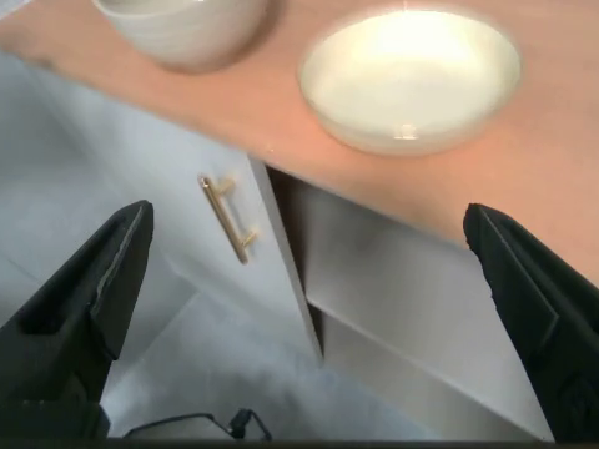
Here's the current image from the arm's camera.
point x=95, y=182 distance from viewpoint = 69.5 cm
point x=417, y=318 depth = 56.0 cm
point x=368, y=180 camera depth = 23.9 cm
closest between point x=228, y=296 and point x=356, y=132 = point x=356, y=132
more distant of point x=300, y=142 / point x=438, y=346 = point x=438, y=346
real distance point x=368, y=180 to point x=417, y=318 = 37.4 cm
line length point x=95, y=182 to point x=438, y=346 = 60.1 cm
